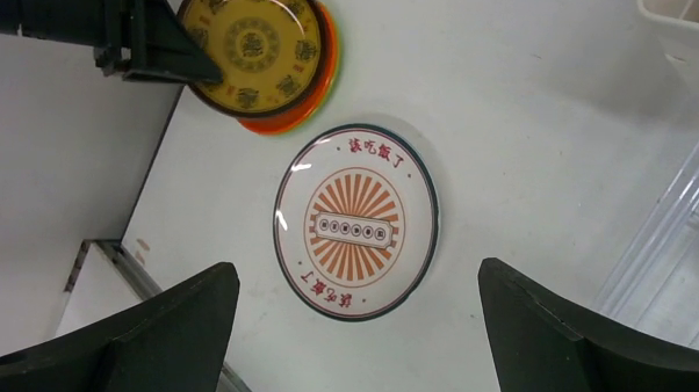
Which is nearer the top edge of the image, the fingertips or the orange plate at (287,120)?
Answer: The orange plate at (287,120)
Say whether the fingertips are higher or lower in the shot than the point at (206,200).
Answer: Lower
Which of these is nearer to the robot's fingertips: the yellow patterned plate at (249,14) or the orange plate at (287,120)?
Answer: The orange plate
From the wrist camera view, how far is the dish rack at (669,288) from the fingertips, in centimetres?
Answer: About 26.0 centimetres
